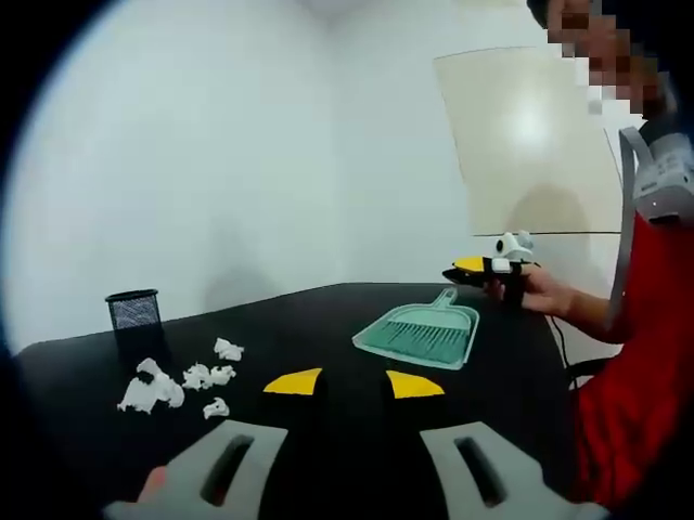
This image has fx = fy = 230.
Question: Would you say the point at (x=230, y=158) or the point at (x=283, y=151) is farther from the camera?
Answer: Of the point at (x=230, y=158) and the point at (x=283, y=151), the camera is farther from the point at (x=283, y=151).

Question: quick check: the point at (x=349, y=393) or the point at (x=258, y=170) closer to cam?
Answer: Of the point at (x=349, y=393) and the point at (x=258, y=170), the shallower in depth is the point at (x=349, y=393).

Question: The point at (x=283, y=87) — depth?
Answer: The z-distance from the camera to the point at (x=283, y=87) is 66.6 cm.

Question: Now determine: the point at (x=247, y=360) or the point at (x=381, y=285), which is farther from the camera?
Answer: Given the point at (x=247, y=360) and the point at (x=381, y=285), the farther one from the lens is the point at (x=381, y=285).

